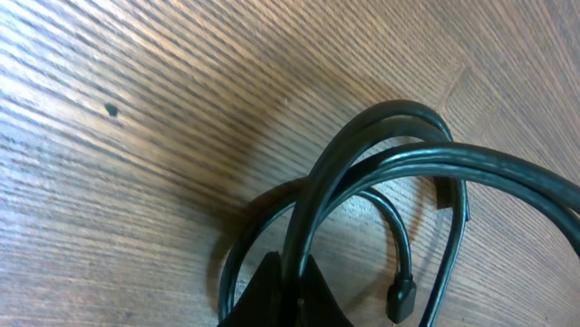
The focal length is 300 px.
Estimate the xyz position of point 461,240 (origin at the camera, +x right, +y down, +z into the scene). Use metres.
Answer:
(0.102, 0.045, 0.173)

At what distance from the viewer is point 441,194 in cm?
14.9

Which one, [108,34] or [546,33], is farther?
[546,33]

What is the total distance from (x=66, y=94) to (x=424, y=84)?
0.411ft

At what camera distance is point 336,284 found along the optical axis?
138mm

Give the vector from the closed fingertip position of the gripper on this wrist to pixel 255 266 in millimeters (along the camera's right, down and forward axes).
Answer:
(-13, 6, 20)

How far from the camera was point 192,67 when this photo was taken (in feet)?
0.277

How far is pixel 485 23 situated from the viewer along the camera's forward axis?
128mm

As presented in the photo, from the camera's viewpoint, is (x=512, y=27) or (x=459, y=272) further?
(x=459, y=272)

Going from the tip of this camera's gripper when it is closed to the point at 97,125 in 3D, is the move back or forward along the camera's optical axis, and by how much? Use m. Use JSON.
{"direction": "back", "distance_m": 0.017}

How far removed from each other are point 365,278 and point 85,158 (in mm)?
128

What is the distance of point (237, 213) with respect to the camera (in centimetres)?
10.5

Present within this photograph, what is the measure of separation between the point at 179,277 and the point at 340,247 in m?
0.068

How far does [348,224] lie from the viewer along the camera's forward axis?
129mm

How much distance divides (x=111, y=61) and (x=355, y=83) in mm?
78

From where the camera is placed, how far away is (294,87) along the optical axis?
0.100m

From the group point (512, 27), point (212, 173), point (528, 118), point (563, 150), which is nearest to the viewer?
point (212, 173)

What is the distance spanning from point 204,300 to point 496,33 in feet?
0.557

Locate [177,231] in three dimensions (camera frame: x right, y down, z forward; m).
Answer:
(-0.038, 0.022, 0.097)

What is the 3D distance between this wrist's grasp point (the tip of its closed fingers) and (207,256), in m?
0.030

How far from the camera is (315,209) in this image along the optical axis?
0.256 feet

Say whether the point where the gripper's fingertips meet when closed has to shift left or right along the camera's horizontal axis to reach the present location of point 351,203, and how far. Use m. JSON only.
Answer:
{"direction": "right", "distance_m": 0.027}

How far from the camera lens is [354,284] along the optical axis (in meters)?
0.144

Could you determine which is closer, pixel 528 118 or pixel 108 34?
pixel 108 34

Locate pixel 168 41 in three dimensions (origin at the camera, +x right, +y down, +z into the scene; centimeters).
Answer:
(-3.3, -3.3, 8.0)

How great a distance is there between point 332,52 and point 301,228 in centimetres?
6.2

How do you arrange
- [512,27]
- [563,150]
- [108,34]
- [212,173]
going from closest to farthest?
[108,34]
[212,173]
[512,27]
[563,150]
